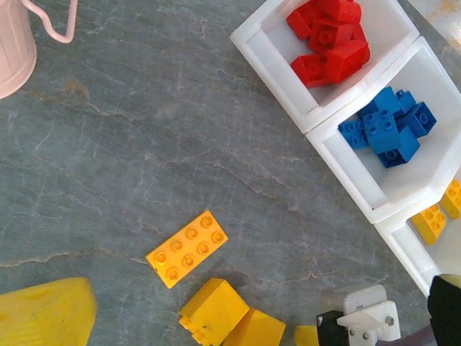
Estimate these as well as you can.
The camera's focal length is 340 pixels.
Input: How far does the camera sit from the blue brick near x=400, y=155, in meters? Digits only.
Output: 0.400
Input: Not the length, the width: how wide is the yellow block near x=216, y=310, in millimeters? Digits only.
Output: 46
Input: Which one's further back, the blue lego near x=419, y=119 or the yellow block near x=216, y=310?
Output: blue lego
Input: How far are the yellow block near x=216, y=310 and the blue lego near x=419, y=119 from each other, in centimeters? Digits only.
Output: 32.0
